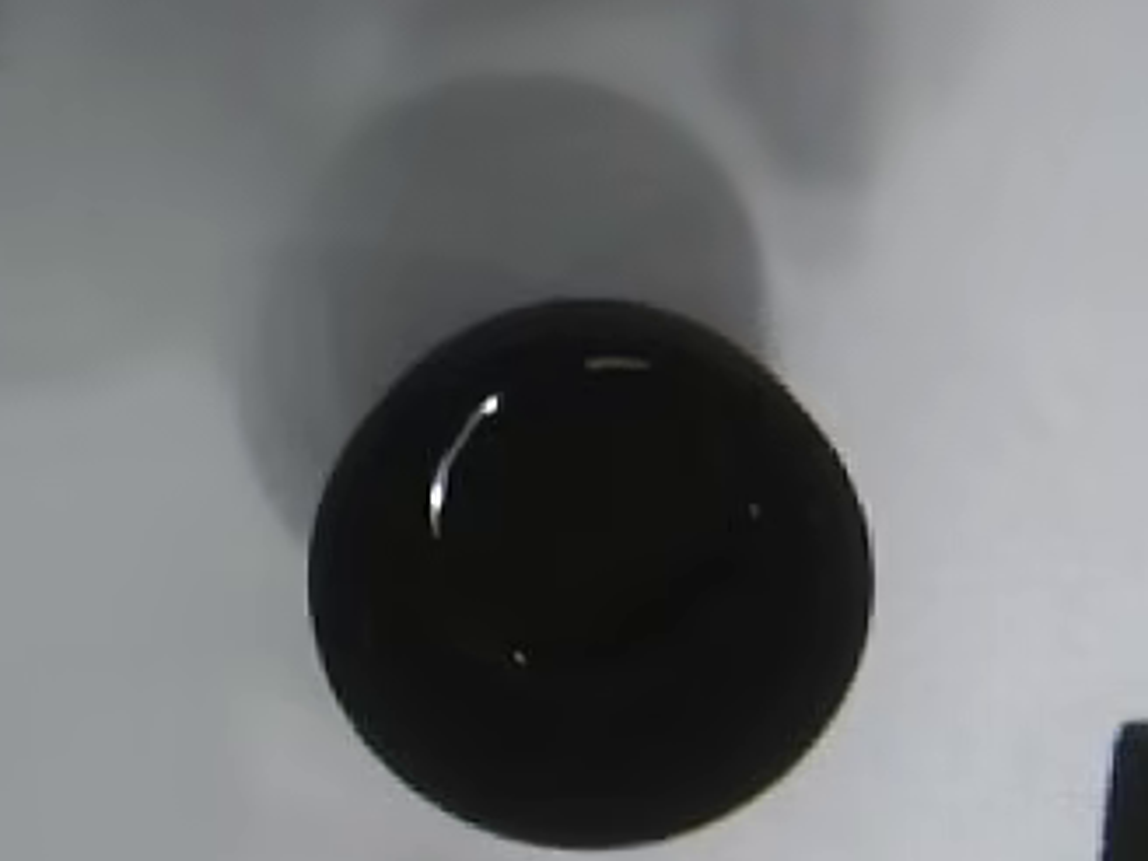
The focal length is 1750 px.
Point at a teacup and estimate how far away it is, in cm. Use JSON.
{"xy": [589, 572], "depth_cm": 17.4}
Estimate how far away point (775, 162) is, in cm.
17.5
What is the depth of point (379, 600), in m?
0.167
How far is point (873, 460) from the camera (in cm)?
18.3
